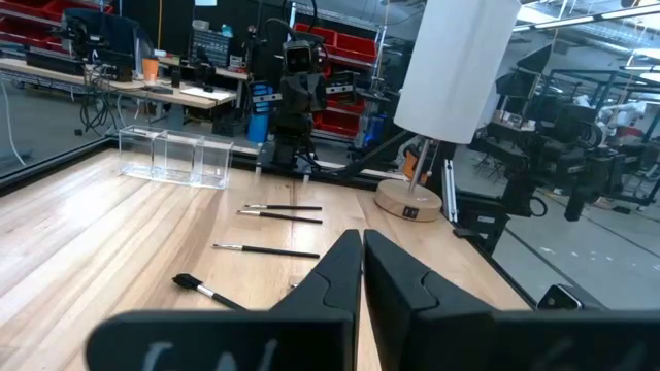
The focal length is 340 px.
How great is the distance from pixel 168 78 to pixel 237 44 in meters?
1.69

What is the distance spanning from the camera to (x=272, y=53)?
360.6 cm

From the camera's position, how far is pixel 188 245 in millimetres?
422

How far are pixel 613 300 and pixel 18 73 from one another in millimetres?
3644

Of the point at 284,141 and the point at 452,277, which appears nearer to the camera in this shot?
the point at 452,277

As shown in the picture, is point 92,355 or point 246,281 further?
point 246,281

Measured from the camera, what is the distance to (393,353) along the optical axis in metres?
0.07

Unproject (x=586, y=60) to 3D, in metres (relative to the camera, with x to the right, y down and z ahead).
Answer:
(2.969, -1.503, 3.870)

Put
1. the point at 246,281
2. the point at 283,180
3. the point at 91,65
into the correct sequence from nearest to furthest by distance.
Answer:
the point at 246,281 → the point at 283,180 → the point at 91,65

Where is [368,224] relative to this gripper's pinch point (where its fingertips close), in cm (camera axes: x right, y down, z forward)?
(5.4, 4.5, 49.4)

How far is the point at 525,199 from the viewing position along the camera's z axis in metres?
0.84

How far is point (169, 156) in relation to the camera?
23.03 inches

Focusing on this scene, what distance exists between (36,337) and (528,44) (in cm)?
497.3

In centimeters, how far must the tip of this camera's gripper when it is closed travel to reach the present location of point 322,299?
4.8

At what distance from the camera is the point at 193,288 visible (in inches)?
13.81

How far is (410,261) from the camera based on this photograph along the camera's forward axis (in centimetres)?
8.0

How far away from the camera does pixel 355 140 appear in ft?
13.31

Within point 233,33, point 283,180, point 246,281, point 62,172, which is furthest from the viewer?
point 233,33

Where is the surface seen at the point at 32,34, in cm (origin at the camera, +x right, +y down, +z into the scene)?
(-304.1, -156.0, 335.5)

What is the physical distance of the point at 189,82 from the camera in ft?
7.57

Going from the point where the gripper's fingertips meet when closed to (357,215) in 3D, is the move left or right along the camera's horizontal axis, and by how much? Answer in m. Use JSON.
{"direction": "right", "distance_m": 0.036}

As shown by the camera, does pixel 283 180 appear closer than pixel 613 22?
Yes

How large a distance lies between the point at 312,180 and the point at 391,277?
0.69 m

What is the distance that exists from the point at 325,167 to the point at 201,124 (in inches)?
72.03

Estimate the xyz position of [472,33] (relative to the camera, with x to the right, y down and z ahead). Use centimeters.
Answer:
(22.3, -24.7, 52.9)

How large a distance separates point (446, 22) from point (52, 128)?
355.6 cm

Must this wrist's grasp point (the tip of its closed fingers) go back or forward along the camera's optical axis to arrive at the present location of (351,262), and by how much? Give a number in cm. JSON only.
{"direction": "back", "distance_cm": 2.9}
